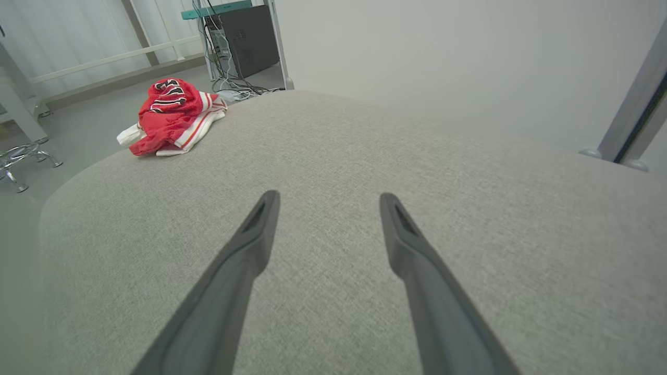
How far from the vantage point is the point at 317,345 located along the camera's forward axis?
0.142 m

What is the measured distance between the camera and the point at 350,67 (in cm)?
77.9

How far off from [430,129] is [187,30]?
2.634 metres

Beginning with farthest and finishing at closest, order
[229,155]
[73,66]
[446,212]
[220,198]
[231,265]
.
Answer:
[73,66] → [229,155] → [220,198] → [446,212] → [231,265]

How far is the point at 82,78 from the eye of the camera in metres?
1.921

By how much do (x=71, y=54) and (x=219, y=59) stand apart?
3.949 feet

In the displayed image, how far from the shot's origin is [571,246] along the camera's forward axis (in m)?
0.167

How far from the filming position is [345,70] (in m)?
0.797

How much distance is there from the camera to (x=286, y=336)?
0.148 m

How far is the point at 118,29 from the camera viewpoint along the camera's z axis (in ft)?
6.329

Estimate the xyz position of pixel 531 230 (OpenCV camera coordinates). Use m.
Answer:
(0.147, 0.034, 0.181)

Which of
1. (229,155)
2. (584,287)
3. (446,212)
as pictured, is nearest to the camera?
(584,287)

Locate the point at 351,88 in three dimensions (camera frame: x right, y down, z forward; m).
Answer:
(0.069, -0.312, 0.818)

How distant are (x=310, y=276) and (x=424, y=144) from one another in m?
0.206

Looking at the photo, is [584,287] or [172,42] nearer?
[584,287]

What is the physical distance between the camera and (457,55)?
21.71 inches

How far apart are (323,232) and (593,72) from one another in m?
0.551

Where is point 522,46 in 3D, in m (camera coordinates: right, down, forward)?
(0.362, -0.261, 0.463)

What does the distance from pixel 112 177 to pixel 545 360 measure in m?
0.466

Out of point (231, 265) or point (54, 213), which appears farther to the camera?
point (54, 213)

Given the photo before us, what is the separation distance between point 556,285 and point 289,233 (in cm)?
18.1

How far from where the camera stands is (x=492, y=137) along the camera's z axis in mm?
313

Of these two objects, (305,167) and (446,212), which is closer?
(446,212)
